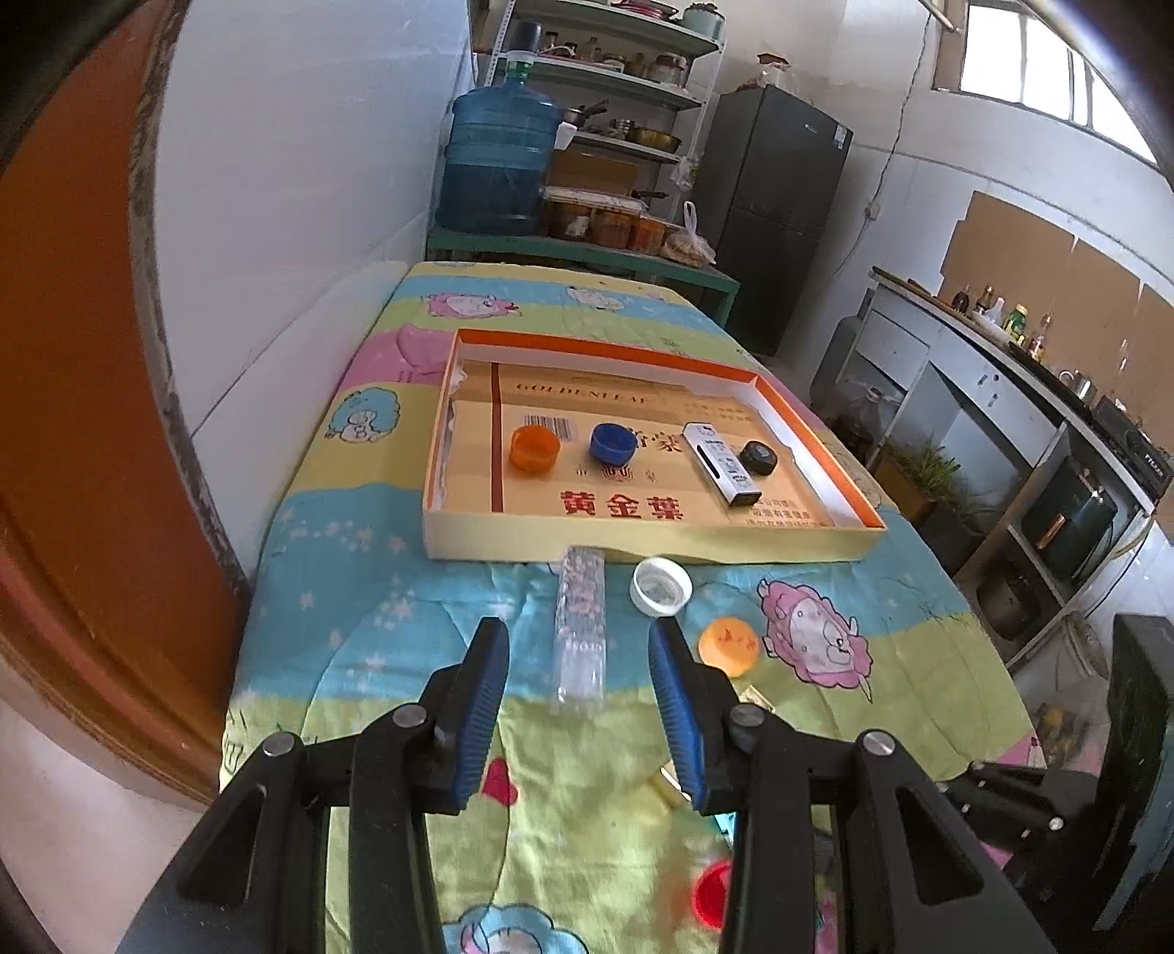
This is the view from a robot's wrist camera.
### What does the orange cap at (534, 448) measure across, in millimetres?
~31 mm.

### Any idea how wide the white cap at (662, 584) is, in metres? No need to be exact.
~0.03 m.

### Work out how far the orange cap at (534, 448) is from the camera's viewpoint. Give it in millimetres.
~273 mm.

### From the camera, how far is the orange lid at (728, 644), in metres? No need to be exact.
~0.20 m.

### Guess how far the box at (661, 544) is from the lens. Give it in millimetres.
~229 mm.

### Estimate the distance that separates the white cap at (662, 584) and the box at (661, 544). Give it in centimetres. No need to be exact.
~2 cm.

